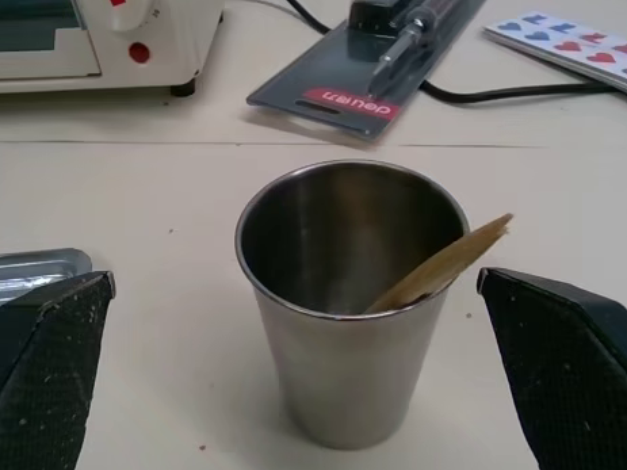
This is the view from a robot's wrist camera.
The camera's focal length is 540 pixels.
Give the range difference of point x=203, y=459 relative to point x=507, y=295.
9.0 centimetres
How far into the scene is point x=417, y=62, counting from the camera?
39.1 centimetres
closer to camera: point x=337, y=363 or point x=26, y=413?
point x=26, y=413
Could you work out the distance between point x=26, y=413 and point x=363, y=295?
14.7 centimetres
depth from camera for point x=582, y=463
7.3 centimetres
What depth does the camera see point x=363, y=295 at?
19.9 centimetres
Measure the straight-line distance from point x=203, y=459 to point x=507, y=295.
13.6 centimetres
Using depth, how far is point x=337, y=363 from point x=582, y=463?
8.3 centimetres
